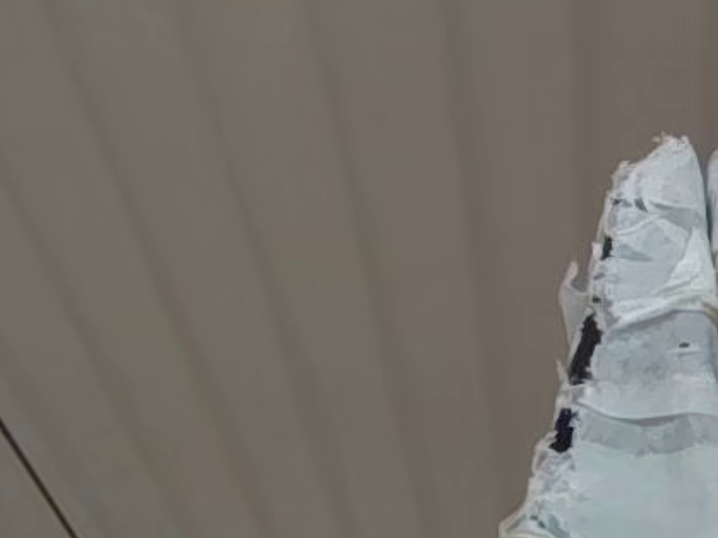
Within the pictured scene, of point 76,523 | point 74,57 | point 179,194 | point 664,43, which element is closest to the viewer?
point 664,43

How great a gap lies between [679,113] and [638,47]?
1.22 inches

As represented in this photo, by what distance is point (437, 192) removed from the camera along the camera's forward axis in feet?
1.38

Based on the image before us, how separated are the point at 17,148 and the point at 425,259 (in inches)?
6.09

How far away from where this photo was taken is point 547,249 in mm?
433

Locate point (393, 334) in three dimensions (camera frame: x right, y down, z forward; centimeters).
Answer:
(1.7, 2.8, 48.7)

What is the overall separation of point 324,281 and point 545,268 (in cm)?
9.2

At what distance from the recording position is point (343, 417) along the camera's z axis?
53.9cm

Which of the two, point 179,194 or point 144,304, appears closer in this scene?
point 179,194

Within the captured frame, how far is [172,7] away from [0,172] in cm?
11.4

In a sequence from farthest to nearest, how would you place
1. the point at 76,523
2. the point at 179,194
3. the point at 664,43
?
1. the point at 76,523
2. the point at 179,194
3. the point at 664,43

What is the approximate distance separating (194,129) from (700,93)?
0.18 m

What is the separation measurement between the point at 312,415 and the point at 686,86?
0.26m

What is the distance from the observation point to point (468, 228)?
1.414ft

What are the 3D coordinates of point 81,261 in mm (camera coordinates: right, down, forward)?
(-108, -3, 488)

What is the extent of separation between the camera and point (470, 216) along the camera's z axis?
1.398 ft

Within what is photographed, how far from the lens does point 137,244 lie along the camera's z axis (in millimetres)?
473

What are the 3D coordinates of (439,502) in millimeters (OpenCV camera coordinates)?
(44, 121, 583)

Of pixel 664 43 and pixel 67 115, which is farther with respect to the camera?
pixel 67 115

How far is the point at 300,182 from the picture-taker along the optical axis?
0.43 meters

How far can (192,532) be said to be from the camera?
64.6 centimetres

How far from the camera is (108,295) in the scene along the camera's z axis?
1.642 feet
